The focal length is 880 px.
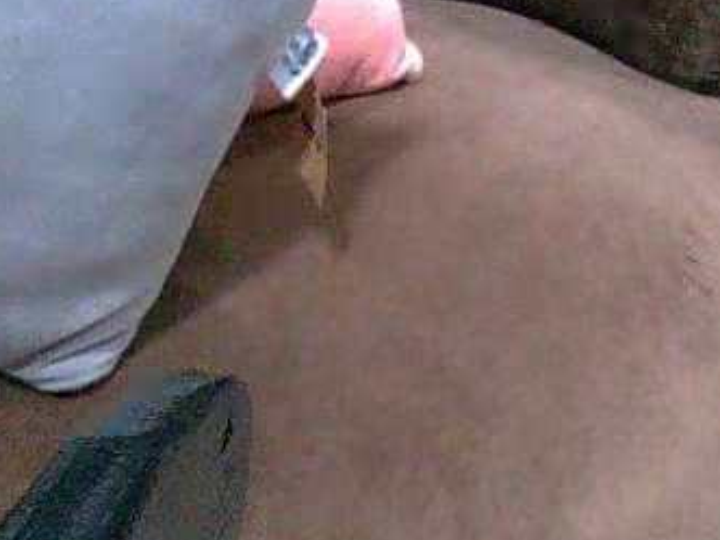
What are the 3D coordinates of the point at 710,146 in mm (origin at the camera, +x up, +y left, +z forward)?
(76, -214, 519)

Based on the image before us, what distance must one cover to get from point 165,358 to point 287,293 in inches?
2.47

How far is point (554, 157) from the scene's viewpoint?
48.2cm

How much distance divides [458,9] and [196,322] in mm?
328

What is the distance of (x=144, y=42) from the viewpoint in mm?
309

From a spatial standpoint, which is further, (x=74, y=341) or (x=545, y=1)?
(x=545, y=1)

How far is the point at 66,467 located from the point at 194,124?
0.276 m

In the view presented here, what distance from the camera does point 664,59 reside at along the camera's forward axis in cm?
57.4

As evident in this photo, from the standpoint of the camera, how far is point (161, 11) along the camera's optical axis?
0.306 metres

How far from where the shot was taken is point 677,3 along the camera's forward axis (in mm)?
545

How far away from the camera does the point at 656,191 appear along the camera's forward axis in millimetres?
466

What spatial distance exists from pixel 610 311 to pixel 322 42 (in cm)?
18.3

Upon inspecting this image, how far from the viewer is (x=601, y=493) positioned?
0.377 m

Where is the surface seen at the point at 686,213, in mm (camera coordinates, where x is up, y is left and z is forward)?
(31, -176, 458)

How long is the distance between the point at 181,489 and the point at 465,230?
0.376 m

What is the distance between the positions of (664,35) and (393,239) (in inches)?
10.18

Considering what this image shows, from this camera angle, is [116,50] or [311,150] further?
[311,150]

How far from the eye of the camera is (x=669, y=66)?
575mm

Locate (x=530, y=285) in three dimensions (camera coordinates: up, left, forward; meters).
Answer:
(-0.008, -0.084, 0.424)

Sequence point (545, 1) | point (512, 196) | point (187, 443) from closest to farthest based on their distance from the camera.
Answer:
point (187, 443)
point (512, 196)
point (545, 1)

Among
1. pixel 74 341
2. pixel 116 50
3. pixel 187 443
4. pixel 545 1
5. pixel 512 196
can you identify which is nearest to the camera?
pixel 187 443

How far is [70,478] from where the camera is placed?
74 mm
